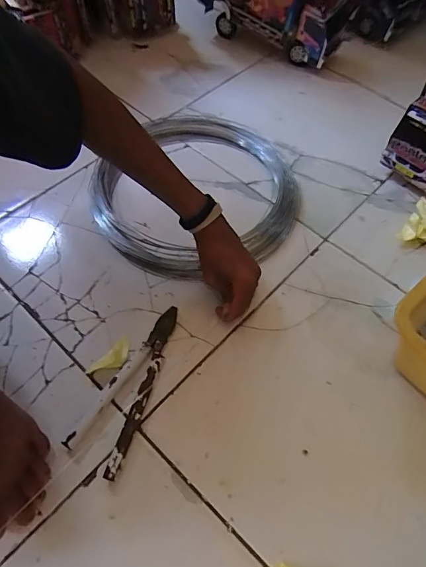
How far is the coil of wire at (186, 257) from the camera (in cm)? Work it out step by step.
Edges: (91, 194), (300, 194)
Real size parallel to the image plane ≈ 35.0 cm
Apparent size = 300 − 91 = 209 px
Focal length ≈ 400 px
Distance = focal length × real size / apparent size = 400 × 35.0 / 209 = 67.0 cm
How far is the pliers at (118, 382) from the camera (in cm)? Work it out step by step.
Edges: (177, 307), (68, 451)
Real size parallel to the image plane ≈ 22.7 cm
Apparent size = √((177 − 68)² + (451 − 307)²) = 181 px
Distance = focal length × real size / apparent size = 400 × 22.7 / 181 = 50.2 cm
